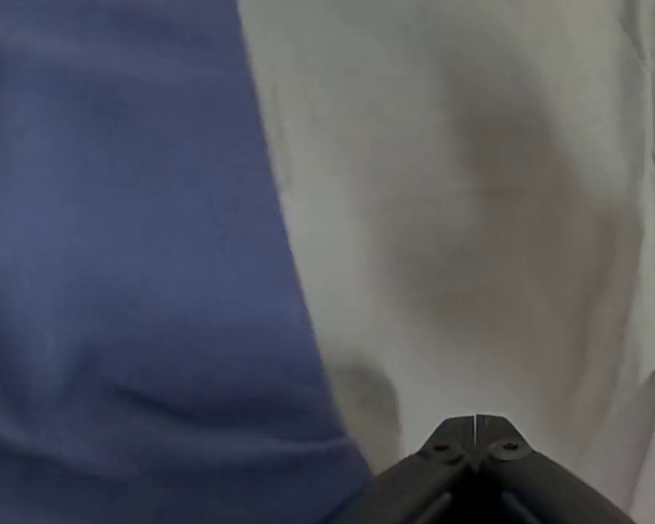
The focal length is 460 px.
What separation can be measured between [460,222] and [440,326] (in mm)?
33

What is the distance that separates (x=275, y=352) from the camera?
112 mm

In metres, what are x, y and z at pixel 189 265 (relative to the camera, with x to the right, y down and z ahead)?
(-0.033, 0.001, 0.108)

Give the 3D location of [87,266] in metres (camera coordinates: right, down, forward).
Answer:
(-0.057, 0.002, 0.100)

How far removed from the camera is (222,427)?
0.106 metres

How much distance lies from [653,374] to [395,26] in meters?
0.178

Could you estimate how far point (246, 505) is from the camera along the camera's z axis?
0.104 metres

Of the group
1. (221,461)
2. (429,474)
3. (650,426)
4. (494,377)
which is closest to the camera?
(429,474)

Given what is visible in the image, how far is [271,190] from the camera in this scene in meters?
0.117

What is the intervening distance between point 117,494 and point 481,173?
138 millimetres

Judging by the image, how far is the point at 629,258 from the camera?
0.526 feet

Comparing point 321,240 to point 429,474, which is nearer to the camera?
point 429,474

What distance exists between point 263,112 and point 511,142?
8.6cm

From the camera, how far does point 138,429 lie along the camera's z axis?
99 millimetres

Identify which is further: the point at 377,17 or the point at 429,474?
the point at 377,17

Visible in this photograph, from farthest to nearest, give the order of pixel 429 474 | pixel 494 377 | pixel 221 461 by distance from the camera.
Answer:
pixel 494 377 → pixel 221 461 → pixel 429 474

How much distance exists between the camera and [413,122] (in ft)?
0.436

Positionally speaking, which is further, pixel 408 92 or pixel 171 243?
pixel 408 92

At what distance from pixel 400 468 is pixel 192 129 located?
0.091 metres

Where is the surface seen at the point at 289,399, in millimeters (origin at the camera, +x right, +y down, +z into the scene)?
(-11, 34, 112)

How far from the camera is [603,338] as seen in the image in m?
0.150

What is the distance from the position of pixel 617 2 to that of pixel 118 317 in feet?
0.864

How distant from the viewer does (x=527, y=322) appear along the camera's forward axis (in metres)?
0.139
